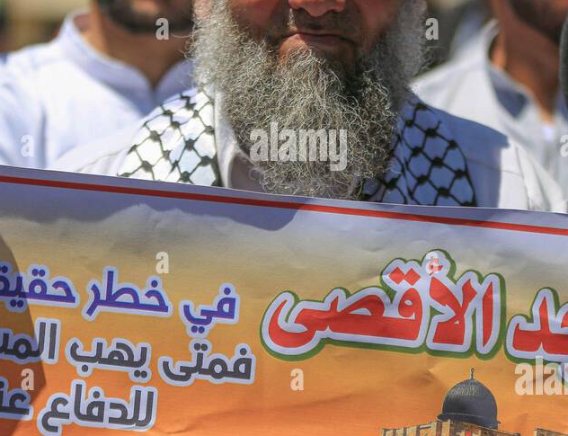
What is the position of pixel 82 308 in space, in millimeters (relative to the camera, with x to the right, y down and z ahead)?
(-370, 166, 2386)

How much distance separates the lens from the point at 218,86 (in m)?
2.71

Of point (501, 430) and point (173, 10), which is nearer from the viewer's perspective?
point (501, 430)

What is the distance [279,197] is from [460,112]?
2.30 m

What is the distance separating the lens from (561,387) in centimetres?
235

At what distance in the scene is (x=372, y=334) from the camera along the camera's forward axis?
2.37 meters

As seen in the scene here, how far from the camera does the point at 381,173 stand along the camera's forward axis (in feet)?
8.97

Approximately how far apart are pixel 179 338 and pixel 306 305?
0.79ft

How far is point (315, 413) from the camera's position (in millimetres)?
2360

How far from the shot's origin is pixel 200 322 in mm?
2374

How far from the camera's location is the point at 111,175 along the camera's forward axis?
8.39 ft

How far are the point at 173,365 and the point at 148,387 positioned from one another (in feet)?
0.20

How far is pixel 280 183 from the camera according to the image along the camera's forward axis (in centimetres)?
266

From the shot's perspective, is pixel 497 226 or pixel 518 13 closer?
pixel 497 226

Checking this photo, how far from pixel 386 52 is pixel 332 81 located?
0.58 feet

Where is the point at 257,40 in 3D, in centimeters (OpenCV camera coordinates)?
(-5, -36, 264)

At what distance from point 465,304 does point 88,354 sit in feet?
2.28

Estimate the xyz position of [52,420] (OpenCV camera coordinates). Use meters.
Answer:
(-0.42, 0.37, 2.37)

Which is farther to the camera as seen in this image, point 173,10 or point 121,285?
point 173,10

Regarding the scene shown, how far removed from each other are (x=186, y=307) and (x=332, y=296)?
0.88 ft

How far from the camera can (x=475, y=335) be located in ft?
7.75
